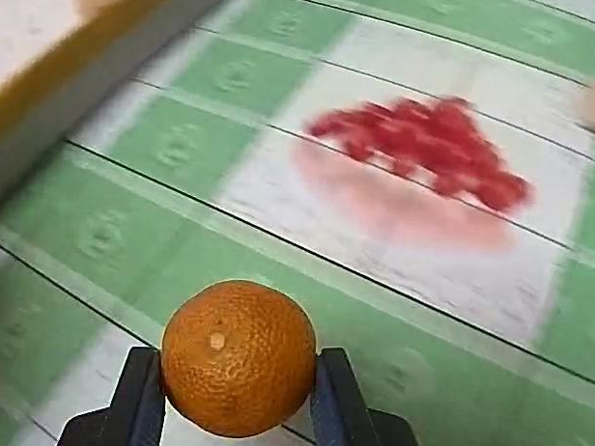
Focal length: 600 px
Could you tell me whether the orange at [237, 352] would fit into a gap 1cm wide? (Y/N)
N

